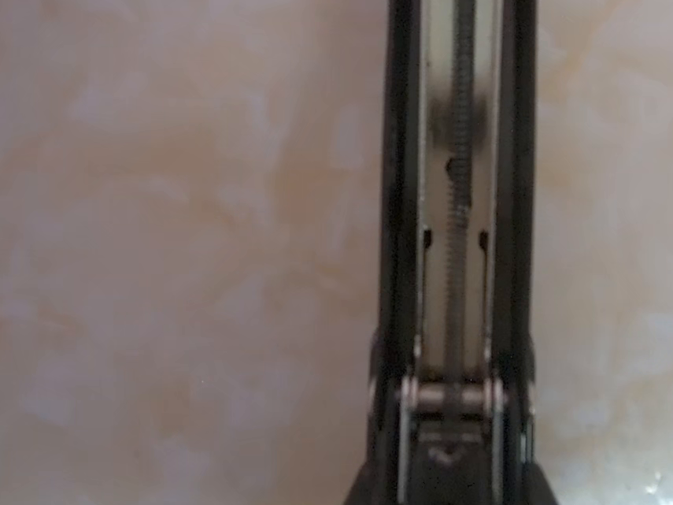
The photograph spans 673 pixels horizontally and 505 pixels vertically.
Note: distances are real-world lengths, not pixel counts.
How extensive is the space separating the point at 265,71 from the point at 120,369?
0.062m

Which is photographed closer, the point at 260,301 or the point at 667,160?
the point at 667,160

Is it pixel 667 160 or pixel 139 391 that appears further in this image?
pixel 139 391

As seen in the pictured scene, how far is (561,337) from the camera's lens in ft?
0.324

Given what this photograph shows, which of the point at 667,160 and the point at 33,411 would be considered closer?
the point at 667,160

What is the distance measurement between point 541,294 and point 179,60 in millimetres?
82

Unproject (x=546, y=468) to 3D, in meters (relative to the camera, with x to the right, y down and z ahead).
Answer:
(0.042, 0.040, 0.103)

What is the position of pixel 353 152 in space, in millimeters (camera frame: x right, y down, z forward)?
(4, -18, 102)

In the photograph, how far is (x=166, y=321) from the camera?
0.116m

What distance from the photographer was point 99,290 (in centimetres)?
11.8

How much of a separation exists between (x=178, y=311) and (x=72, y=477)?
39 millimetres

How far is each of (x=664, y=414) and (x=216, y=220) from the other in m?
0.095

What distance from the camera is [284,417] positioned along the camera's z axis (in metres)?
0.113

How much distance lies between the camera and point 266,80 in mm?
104

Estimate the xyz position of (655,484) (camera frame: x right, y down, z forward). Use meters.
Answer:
(0.063, 0.043, 0.099)

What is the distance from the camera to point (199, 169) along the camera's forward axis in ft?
0.359

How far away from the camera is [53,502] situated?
126 millimetres

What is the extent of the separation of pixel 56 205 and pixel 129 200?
0.57 inches

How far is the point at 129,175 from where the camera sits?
0.370 ft

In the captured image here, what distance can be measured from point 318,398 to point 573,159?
0.218 ft

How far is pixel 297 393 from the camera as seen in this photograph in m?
0.112
